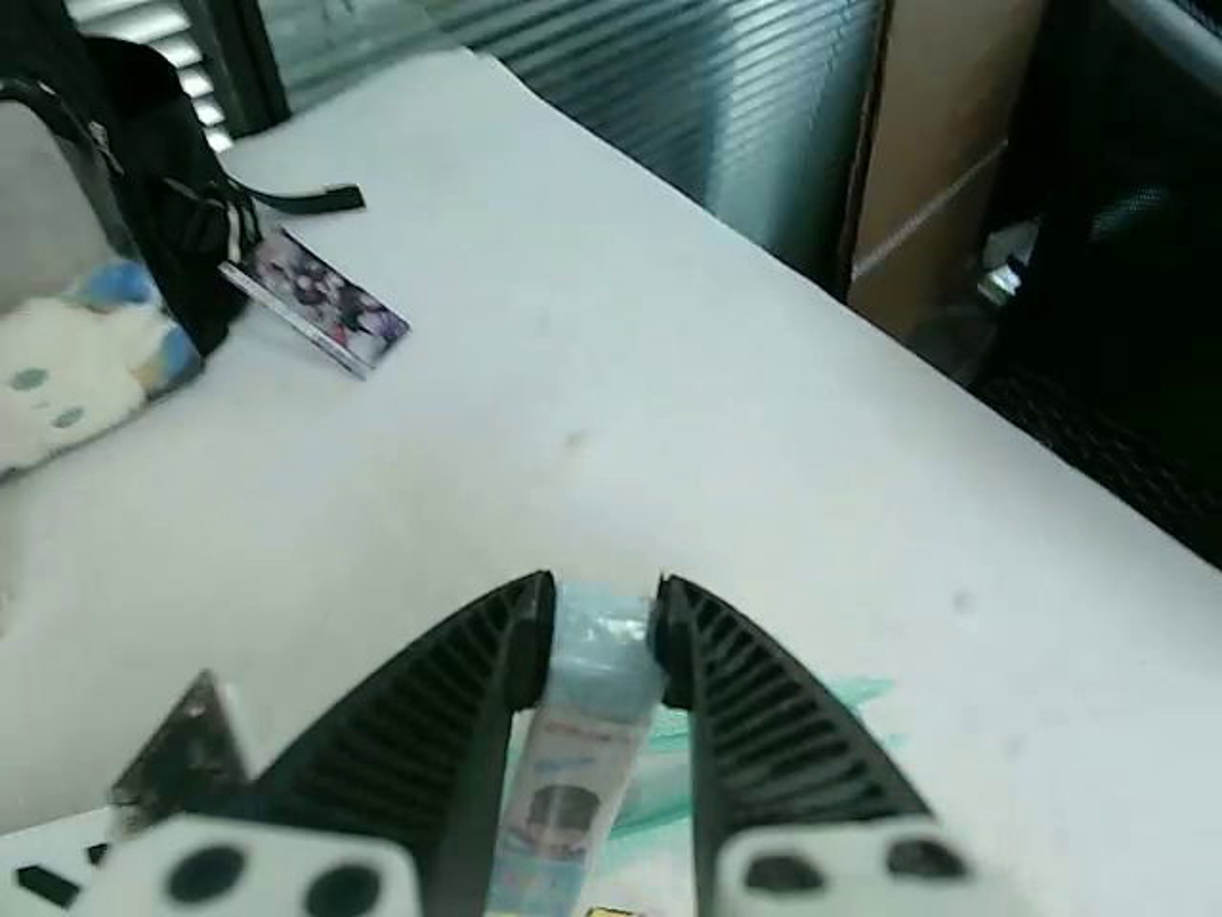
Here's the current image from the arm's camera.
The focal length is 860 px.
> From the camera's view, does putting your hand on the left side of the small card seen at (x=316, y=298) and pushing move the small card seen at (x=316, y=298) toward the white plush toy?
no
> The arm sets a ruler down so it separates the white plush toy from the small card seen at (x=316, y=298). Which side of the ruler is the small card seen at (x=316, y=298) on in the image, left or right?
right
